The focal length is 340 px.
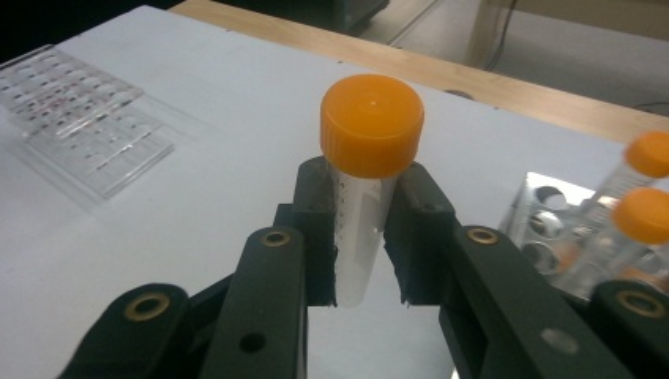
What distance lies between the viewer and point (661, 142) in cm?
15.4

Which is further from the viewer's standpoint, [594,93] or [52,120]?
[594,93]

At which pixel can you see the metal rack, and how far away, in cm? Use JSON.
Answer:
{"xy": [553, 226], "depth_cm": 19.6}

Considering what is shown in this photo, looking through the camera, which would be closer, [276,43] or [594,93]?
[276,43]

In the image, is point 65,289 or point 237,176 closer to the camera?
point 65,289

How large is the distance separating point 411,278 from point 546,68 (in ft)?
6.48

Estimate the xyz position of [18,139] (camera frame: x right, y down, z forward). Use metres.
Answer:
(-0.346, -0.054, 0.374)

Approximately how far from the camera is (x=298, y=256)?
6.8cm

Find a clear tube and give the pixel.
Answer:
(355, 237)

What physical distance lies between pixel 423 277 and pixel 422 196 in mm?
19

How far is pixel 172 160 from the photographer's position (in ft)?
1.13

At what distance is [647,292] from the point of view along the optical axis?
0.06m

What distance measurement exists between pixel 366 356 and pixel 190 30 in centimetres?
52.6

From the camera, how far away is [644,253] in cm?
14.0

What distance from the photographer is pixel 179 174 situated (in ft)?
1.09

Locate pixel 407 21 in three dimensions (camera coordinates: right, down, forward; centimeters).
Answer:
(43.5, -99.1, 201.5)

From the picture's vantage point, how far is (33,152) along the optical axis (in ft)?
1.18

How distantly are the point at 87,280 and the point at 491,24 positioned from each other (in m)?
1.59

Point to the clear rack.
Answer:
(79, 111)

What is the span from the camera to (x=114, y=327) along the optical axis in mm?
53

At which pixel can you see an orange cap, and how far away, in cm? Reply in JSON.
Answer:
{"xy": [371, 123], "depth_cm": 6.8}
